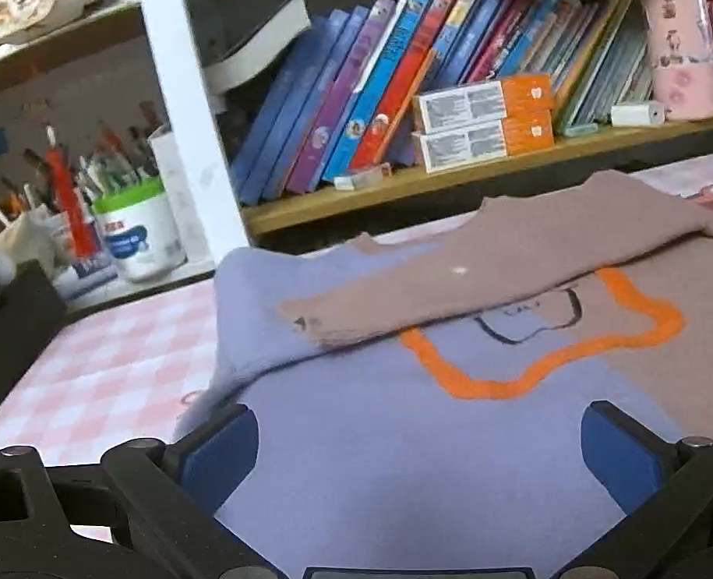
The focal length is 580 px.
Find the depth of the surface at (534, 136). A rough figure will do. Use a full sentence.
Measured from the camera, the surface at (534, 136) is 58 centimeters away.
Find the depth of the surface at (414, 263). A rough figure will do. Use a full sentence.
Measured from the camera, the surface at (414, 263) is 41 centimeters away.
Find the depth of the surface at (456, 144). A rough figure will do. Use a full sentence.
Measured from the camera, the surface at (456, 144) is 57 centimeters away.
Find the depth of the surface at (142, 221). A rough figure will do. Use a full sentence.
Measured from the camera, the surface at (142, 221) is 60 centimeters away.
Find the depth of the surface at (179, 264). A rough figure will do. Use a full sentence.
Measured from the camera, the surface at (179, 264) is 63 centimeters away.
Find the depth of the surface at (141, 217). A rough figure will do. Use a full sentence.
Measured from the camera, the surface at (141, 217) is 60 centimeters away.
